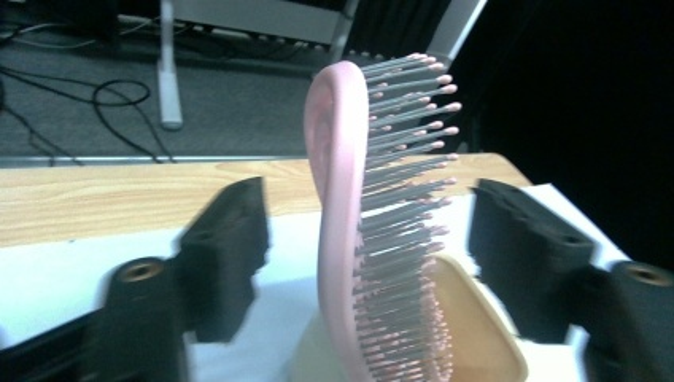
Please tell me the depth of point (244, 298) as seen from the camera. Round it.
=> roughly 8 centimeters
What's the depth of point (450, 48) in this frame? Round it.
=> roughly 238 centimeters
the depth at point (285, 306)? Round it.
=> roughly 26 centimeters
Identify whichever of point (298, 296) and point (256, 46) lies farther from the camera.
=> point (256, 46)
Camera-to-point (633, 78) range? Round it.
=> roughly 97 centimeters
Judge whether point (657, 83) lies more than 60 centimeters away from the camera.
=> yes
